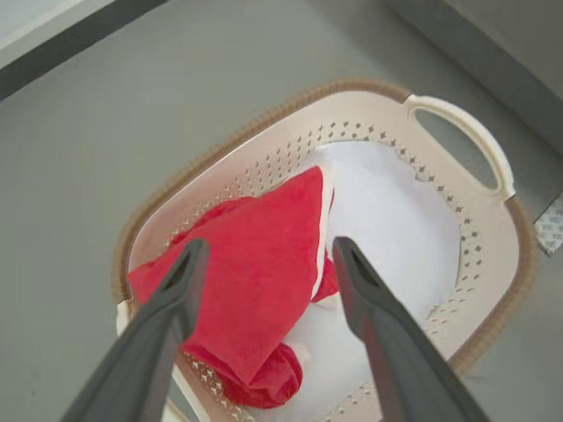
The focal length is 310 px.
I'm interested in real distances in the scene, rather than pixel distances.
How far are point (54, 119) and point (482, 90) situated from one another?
63.1cm

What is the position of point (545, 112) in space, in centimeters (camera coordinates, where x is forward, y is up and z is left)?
(37.9, 11.8, -31.8)

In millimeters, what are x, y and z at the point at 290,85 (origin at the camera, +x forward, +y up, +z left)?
(461, 185, -13)

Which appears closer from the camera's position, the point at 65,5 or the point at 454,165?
the point at 454,165

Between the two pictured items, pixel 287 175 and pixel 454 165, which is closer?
pixel 454 165

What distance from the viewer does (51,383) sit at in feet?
1.093

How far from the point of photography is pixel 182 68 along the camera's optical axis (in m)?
0.473

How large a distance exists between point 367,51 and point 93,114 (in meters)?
0.425

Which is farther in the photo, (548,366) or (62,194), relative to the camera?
(62,194)

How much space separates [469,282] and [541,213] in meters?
0.215

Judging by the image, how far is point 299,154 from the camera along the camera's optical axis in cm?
33.8

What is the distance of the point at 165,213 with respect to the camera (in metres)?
0.259

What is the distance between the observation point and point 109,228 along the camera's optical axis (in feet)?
1.286

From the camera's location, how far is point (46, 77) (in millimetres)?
466

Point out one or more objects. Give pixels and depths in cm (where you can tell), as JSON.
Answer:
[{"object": "basket", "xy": [239, 183], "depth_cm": 30.9}, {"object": "white liner", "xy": [396, 233], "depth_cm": 32.9}, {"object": "red garment", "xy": [252, 297]}]

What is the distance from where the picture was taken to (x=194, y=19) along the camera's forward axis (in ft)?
1.653

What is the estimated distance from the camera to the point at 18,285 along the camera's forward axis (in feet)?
1.207

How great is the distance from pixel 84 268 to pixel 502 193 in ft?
1.497
